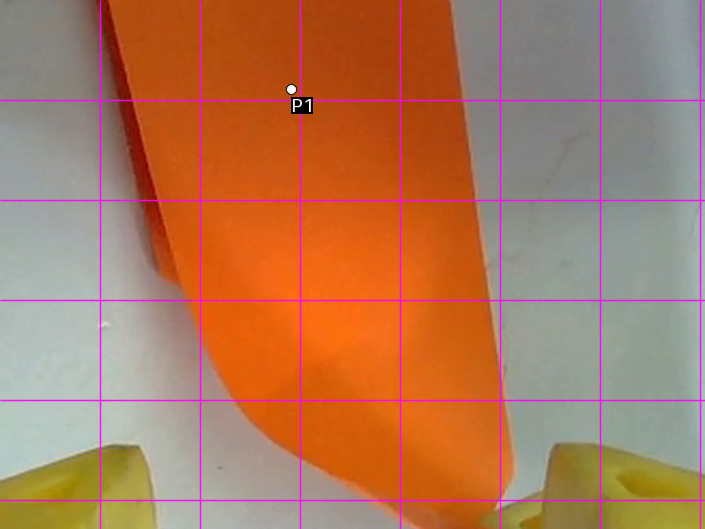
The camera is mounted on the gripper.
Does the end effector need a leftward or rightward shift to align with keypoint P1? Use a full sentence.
To grasp keypoint P1, the jaws have to slide left.
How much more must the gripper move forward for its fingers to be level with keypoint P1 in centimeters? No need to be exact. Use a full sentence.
The forward offset of keypoint P1 from the gripper's fingertips along the tool axis is 11 cm.
